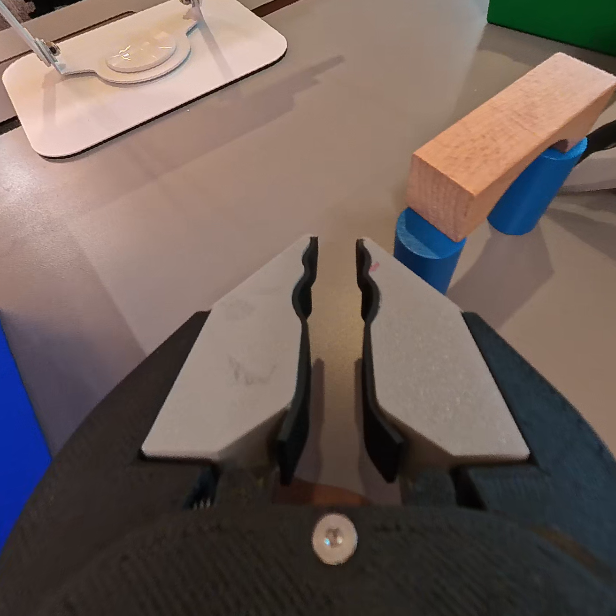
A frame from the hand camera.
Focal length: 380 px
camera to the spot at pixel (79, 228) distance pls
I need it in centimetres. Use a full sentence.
The range from the camera to the spot at pixel (79, 228) is 26.0 centimetres.

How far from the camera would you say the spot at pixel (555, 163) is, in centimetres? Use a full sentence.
The camera sees the spot at pixel (555, 163) at a depth of 16.0 centimetres.

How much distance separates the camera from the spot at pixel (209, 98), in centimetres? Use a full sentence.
The spot at pixel (209, 98) is at a depth of 30.6 centimetres.

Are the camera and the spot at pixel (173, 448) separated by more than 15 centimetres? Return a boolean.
false

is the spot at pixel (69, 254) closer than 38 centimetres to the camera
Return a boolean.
true

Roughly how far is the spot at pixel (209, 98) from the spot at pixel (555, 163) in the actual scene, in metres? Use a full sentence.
distance from the spot at pixel (209, 98) to the spot at pixel (555, 163) is roughly 0.266 metres

